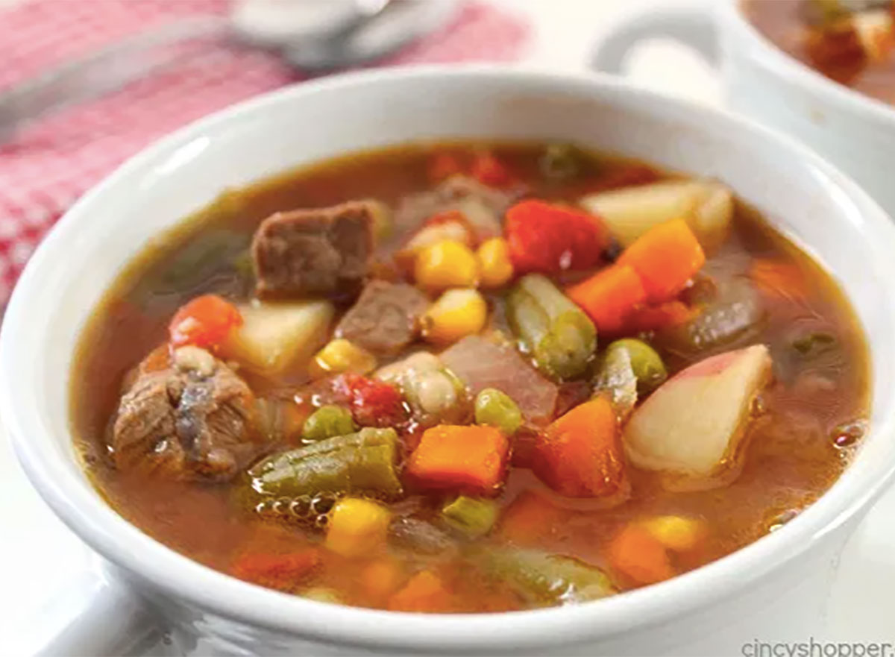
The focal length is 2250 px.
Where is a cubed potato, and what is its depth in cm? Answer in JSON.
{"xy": [663, 209], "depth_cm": 40.9}
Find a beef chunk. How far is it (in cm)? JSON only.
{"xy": [186, 418], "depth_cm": 35.6}
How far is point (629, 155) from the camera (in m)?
0.427
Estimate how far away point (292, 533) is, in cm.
34.4
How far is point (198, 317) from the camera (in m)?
0.384
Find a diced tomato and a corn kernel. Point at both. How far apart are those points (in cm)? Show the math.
Diced tomato: pixel (553, 237), depth ≈ 40.3 cm
Corn kernel: pixel (446, 266), depth ≈ 39.2 cm
Offset in the image plane ≈ 2.0 cm
Depth offset = 40.3 - 39.2 = 1.1 cm
Distance = sqrt(offset in the image plane^2 + depth offset^2) = sqrt(2.0^2 + 1.1^2) = 2.3 cm
